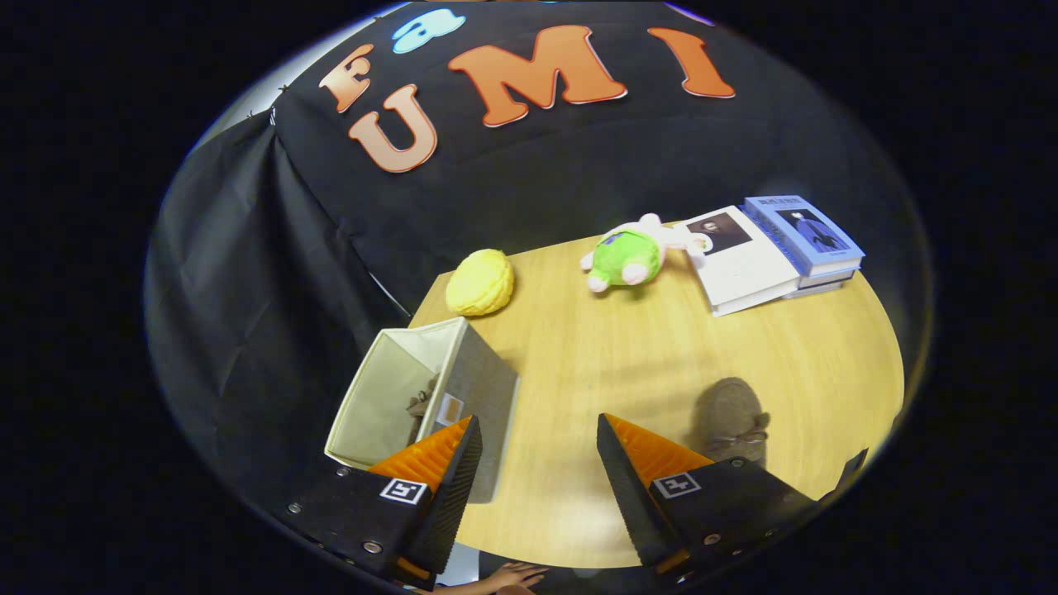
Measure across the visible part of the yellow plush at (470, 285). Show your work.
Actual size ≈ 15.6 cm
Edge pixels: (445, 292), (514, 275)
Size in the image = sqrt((514 - 445)^2 + (292 - 275)^2) = 71 px
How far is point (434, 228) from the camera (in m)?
0.785
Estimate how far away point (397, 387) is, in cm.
39.1
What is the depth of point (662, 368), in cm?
35.6
